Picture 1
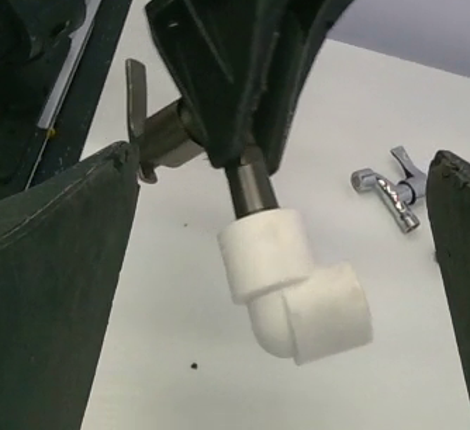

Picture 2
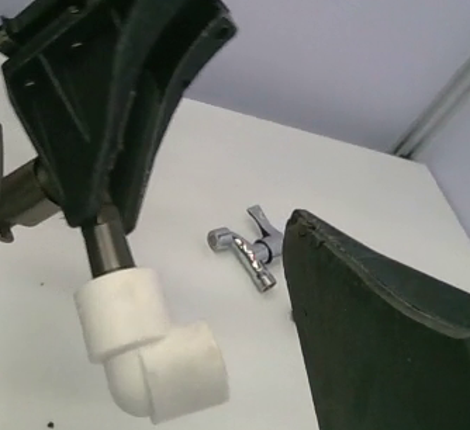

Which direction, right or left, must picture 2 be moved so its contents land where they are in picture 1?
right
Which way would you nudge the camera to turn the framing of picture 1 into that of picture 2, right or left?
right
